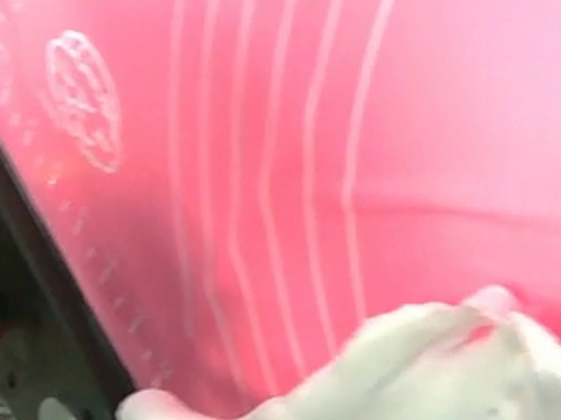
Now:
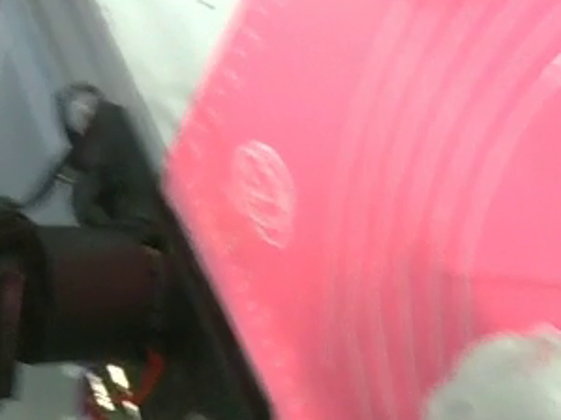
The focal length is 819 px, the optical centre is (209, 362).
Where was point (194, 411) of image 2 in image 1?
[49, 398]
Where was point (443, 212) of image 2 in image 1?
[311, 109]
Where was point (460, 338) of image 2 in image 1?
[348, 289]
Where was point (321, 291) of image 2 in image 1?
[167, 231]
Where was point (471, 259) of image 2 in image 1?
[356, 177]
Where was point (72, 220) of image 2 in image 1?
out of view
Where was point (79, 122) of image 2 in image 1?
out of view
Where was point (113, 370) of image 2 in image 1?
out of view
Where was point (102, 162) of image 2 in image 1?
out of view
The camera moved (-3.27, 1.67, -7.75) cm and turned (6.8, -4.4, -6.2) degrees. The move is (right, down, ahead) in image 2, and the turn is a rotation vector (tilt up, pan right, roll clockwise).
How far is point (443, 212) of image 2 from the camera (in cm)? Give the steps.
Same point in image 1: (311, 109)
Lens distortion: small
Without the rotation = (311, 109) rotated by (-6.8, 4.4, 6.2) degrees = (393, 225)
Parallax in x = 393 - 443 = -50 px
Pixels from centre = 393 - 209 = 184 px
Depth = (focal length × move right - pixels from centre × move ahead) / parallax = (819 × (-3.27) - 184 × (-7.75)) / (-50) = (-2678.13 - (-1426)) / (-50) = -1252.13 / (-50) = 25.0 cm
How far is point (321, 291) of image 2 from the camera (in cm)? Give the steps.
Same point in image 1: (167, 231)
Lens distortion: small
Without the rotation = (167, 231) rotated by (-6.8, 4.4, 6.2) degrees = (239, 329)
Parallax in x = 239 - 321 = -82 px
Pixels from centre = 239 - 209 = 30 px
Depth = (focal length × move right - pixels from centre × move ahead) / parallax = (819 × (-3.27) - 30 × (-7.75)) / (-82) = (-2678.13 - (-232.5)) / (-82) = -2445.63 / (-82) = 29.8 cm
